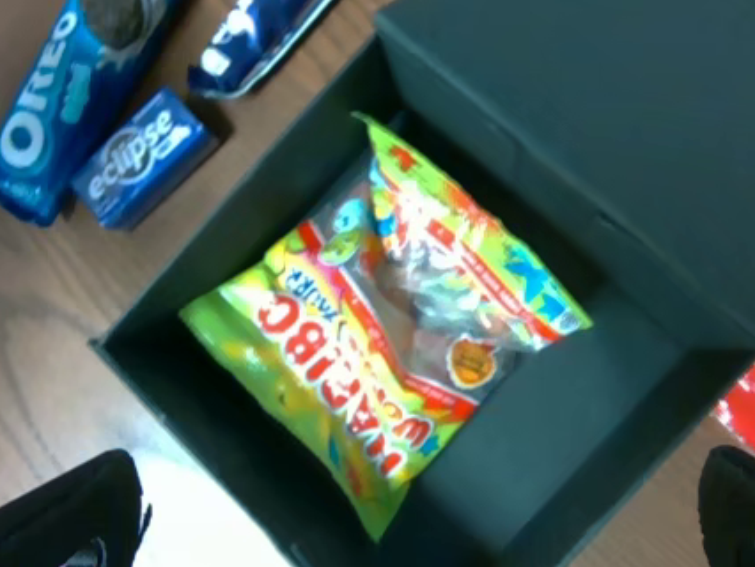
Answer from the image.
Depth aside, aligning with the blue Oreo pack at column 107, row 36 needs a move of 16.4 centimeters left and 6.5 centimeters up.
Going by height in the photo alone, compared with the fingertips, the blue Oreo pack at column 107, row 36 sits higher.
